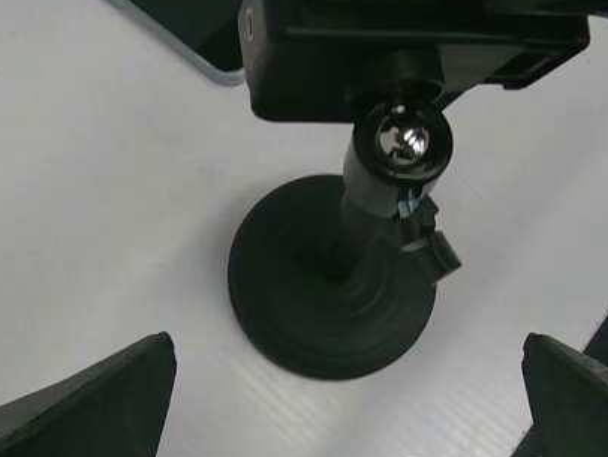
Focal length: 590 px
| distance from camera to pixel (445, 438) | 30.1 cm |
| pixel (497, 111) camera depth | 37.0 cm |
| farther one between pixel (397, 72) and pixel (24, 307) | Pixel (24, 307) |
| measured distance pixel (445, 438) to pixel (8, 123) | 28.6 cm |
| depth reading for pixel (8, 123) | 32.7 cm |
| range to pixel (202, 74) | 35.2 cm |
| camera depth of pixel (502, 360) | 31.9 cm |
